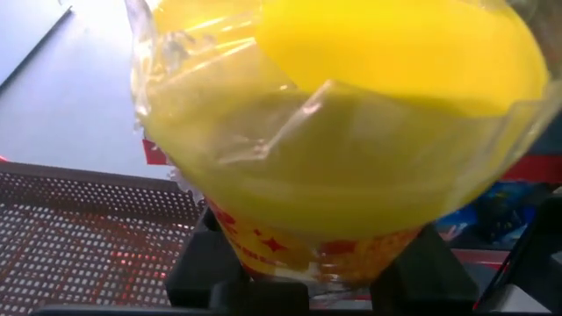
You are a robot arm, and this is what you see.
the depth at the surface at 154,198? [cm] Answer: 42.7
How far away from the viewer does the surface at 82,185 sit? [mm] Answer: 424
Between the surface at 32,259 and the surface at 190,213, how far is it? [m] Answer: 0.238
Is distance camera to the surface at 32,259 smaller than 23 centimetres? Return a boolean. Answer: false
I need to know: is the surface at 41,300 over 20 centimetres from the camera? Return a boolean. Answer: true
